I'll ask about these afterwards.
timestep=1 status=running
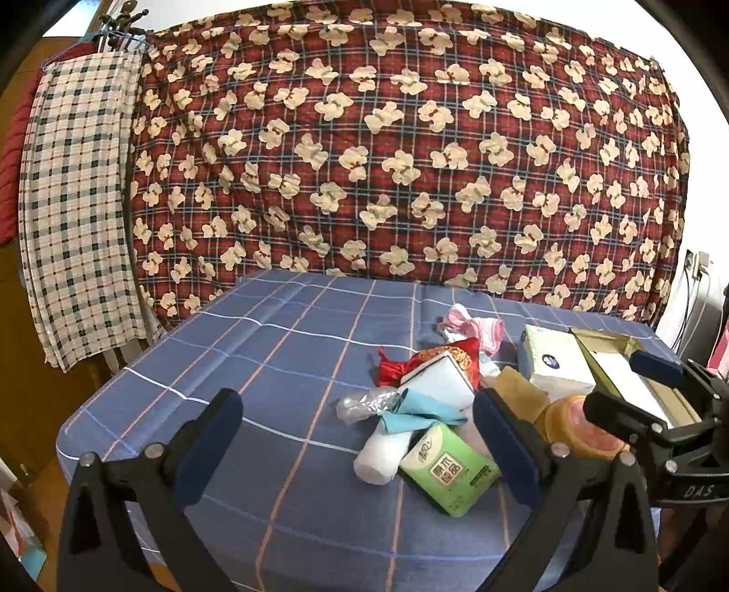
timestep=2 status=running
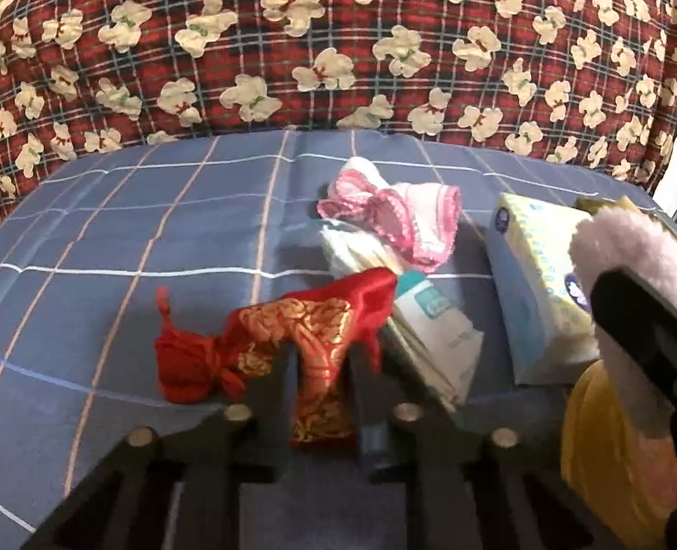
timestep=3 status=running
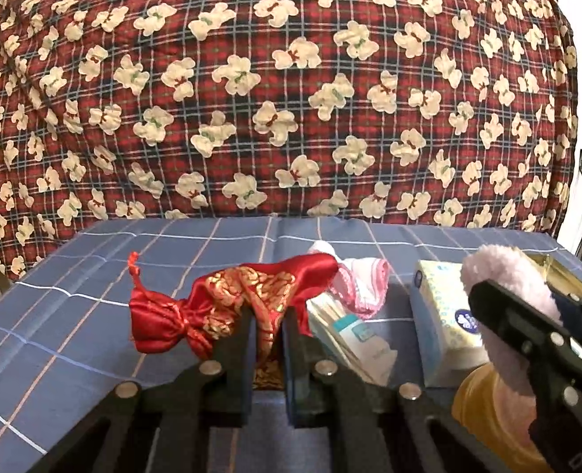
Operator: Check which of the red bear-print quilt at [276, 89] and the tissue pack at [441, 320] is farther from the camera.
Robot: the red bear-print quilt
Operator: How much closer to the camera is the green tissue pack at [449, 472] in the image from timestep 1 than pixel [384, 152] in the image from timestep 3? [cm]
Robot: 27.9 cm
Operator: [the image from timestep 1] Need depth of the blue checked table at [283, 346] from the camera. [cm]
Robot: about 36.8 cm
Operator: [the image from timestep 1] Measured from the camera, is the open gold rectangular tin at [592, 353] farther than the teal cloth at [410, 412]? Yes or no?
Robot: yes
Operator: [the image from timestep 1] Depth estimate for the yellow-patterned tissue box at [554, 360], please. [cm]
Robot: about 27.0 cm
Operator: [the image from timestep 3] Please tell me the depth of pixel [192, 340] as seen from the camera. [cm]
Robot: about 11.9 cm
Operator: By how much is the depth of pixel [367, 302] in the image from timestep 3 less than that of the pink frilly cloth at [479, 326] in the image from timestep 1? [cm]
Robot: 12.2 cm
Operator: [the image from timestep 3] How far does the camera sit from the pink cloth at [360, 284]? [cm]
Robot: about 24.5 cm
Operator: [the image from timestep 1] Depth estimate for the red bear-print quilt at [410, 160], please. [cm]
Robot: about 48.7 cm
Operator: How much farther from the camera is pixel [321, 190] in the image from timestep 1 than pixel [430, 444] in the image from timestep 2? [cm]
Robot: 47.7 cm
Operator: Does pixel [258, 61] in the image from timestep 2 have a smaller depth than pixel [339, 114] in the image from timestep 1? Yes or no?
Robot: yes
